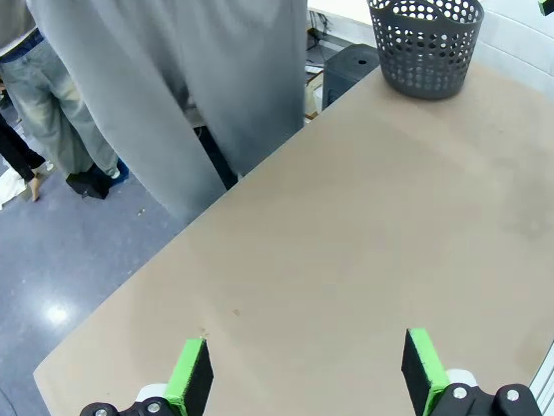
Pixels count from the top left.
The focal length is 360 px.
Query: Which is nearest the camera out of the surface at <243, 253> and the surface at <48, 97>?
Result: The surface at <243, 253>
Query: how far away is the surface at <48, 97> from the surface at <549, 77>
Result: 2.56 metres
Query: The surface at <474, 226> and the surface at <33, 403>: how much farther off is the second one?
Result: 0.78 metres
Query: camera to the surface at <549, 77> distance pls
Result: 1.29 metres
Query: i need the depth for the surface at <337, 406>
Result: 0.42 metres
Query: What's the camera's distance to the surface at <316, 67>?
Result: 2.32 metres
